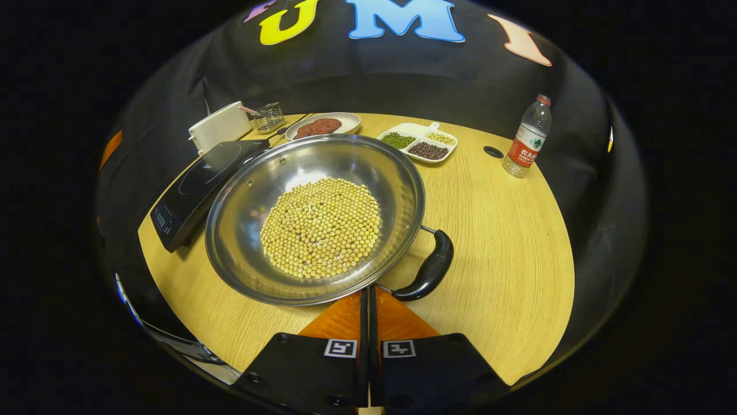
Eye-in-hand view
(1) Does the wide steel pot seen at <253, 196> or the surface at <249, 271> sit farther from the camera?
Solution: The wide steel pot seen at <253, 196>.
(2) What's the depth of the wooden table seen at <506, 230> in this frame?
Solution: About 22.2 centimeters.
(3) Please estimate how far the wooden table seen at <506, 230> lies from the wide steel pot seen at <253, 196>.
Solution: About 38.9 centimeters.
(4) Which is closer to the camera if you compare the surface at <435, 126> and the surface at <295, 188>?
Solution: The surface at <295, 188>.
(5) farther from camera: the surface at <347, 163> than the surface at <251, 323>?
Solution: Yep.
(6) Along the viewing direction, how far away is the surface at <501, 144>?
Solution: About 41.4 centimeters.
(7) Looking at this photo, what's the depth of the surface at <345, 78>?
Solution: About 47.1 centimeters.
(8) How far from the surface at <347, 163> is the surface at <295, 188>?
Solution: About 9.3 centimeters.
